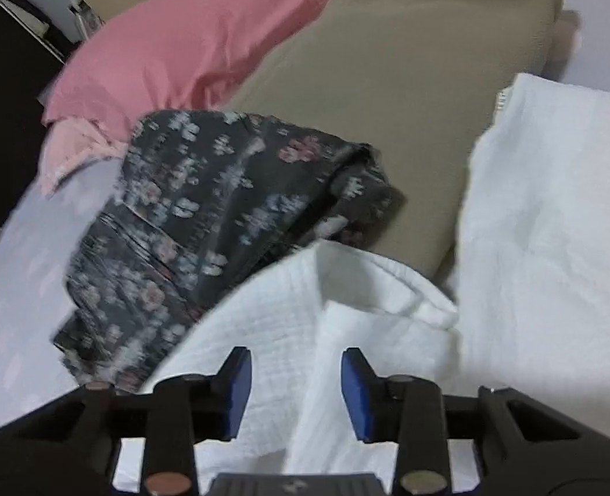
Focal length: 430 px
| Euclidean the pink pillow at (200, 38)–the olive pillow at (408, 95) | 38.9 cm |
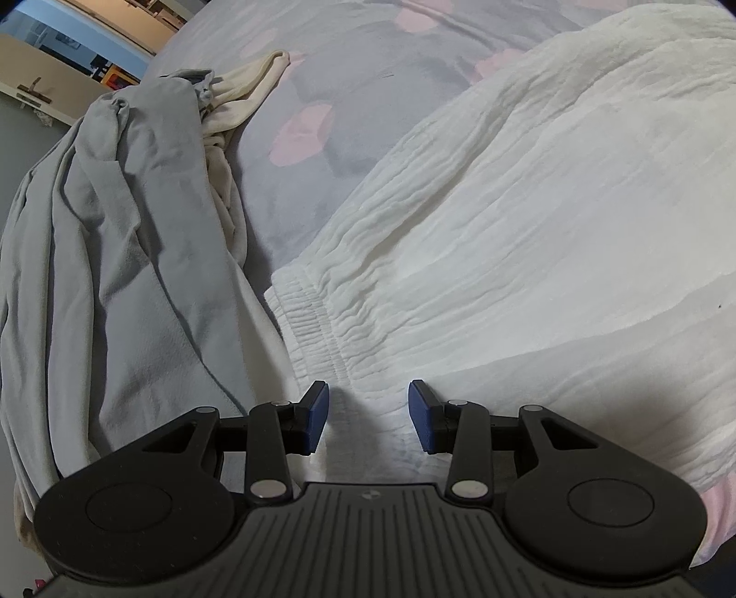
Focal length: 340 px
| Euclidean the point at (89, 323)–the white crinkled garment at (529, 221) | 24.7 cm |
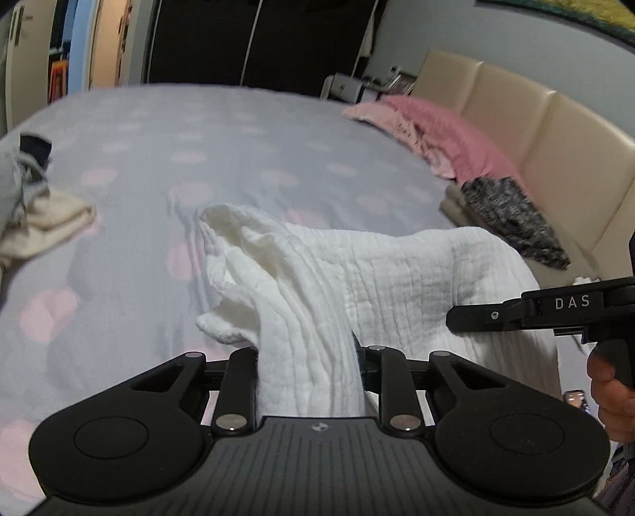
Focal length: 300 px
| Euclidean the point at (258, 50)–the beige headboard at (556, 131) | 194.1 cm |
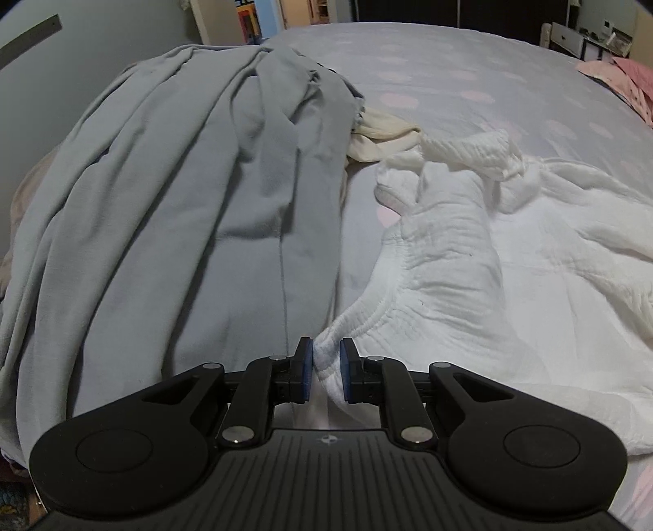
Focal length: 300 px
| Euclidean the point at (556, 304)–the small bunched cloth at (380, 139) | 29.8 cm |
